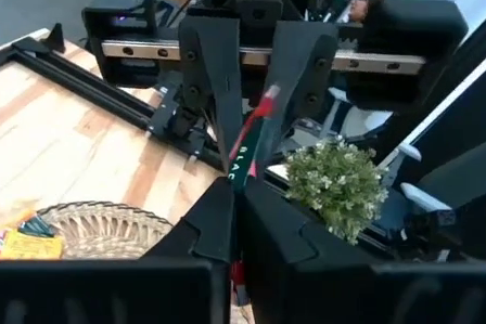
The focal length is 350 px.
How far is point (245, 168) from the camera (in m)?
0.105
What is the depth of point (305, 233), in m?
0.068
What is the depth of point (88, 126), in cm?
66.4
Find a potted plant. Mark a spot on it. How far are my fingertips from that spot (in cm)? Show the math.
Where the fingertips would meet: pixel (237, 193), depth: about 11.0 cm
Potted plant: pixel (334, 176), depth: about 61.7 cm
Forward = object depth - fingertip depth = 61.7 - 11.0 = 50.7 cm
Right of the fingertips: about 21.8 cm
Down from the fingertips: about 5.8 cm
Distance = sqrt(forward^2 + right^2 + down^2) = sqrt(50.7^2 + 21.8^2 + 5.8^2) = 55.5 cm
